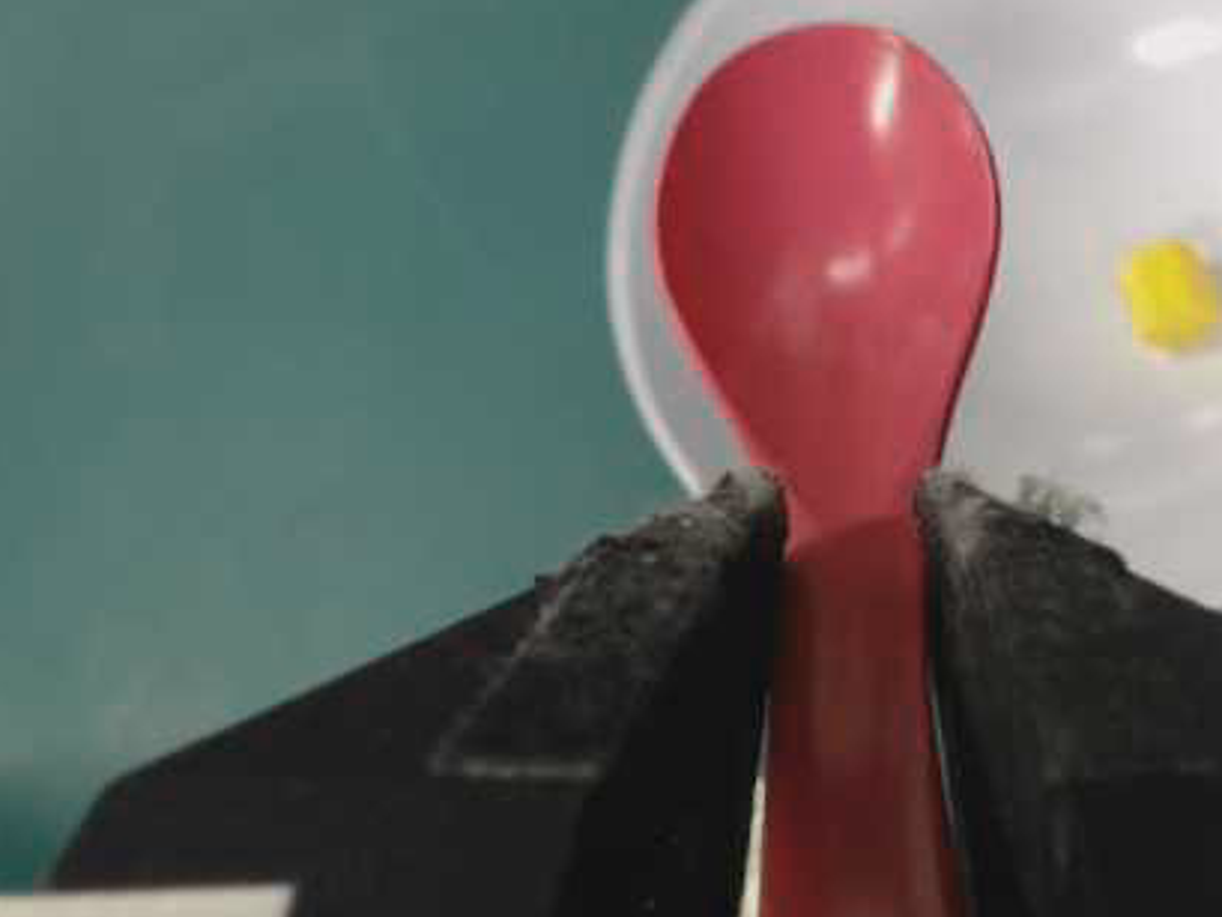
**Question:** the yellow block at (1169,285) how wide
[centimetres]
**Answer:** That'd be about 1.7 cm.

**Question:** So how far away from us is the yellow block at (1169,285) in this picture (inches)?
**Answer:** Maybe 13.2 in.

